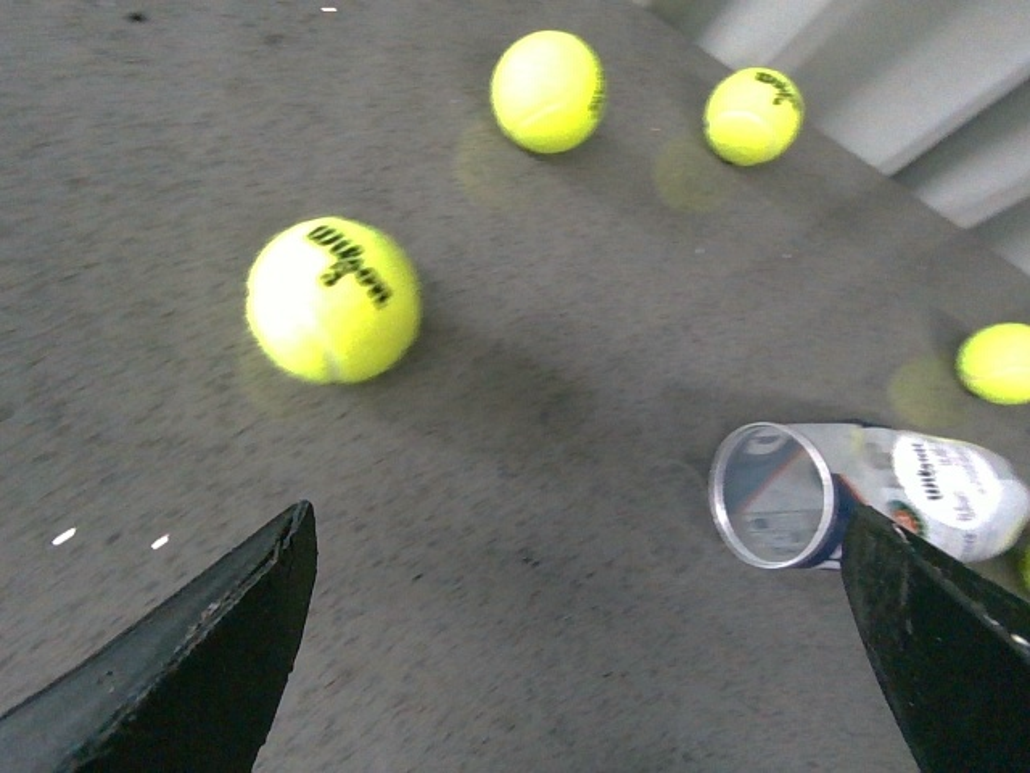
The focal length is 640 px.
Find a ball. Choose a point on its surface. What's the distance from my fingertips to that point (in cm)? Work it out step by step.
Where the fingertips would meet: at (570, 531), depth ≈ 10.2 cm
Ball: at (333, 306), depth ≈ 24.0 cm
Forward = object depth - fingertip depth = 24.0 - 10.2 = 13.8 cm
Right of the fingertips ≈ -7.6 cm
Down from the fingertips ≈ -5.5 cm
Distance = sqrt(forward^2 + right^2 + down^2) = sqrt(13.8^2 + (-7.6)^2 + (-5.5)^2) = 16.7 cm
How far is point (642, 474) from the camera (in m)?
0.351
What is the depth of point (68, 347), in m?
0.246
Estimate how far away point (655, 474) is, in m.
0.355
